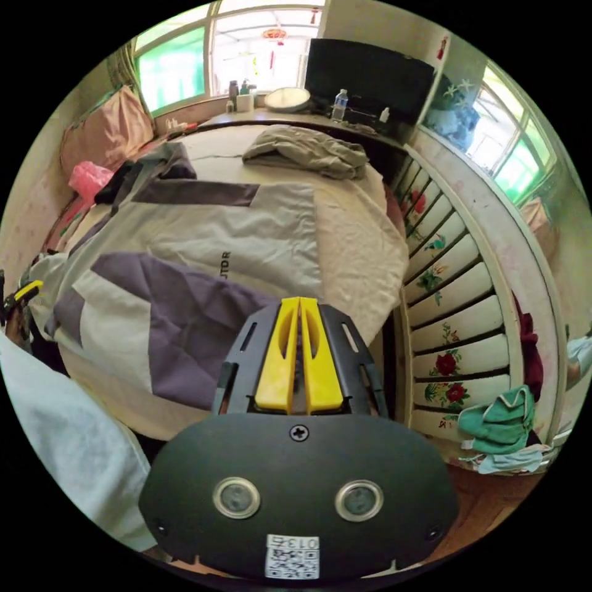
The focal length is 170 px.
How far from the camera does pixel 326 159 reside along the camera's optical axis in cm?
42.8

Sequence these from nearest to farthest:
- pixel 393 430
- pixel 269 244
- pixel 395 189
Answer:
1. pixel 393 430
2. pixel 269 244
3. pixel 395 189

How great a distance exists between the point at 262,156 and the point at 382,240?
45.9cm

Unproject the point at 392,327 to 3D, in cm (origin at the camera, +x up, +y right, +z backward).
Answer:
(-19.4, 66.0, -107.8)

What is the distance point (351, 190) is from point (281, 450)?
57.3cm

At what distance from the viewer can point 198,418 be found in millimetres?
204

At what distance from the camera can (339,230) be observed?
1.205 feet

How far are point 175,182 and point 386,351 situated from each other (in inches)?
55.55

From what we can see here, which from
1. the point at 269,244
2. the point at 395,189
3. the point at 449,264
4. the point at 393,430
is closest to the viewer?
the point at 393,430

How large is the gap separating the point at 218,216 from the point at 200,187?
11.8 cm

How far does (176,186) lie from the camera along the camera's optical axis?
1.030 ft

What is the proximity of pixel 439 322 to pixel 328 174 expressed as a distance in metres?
0.758

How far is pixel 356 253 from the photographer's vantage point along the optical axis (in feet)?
1.138

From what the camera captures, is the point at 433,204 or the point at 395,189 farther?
the point at 395,189

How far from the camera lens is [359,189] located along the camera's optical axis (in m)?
0.431

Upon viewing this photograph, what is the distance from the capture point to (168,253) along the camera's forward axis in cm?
28.1

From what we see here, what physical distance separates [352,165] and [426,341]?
81.9cm

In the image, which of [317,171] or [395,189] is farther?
[395,189]

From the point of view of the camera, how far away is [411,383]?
0.716m

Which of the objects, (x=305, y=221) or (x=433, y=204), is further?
(x=433, y=204)

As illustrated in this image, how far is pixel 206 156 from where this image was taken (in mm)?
482

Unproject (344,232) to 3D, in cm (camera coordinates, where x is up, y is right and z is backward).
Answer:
(15.1, 10.7, -36.6)

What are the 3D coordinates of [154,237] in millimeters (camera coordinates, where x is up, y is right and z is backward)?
(136, -315, -289)
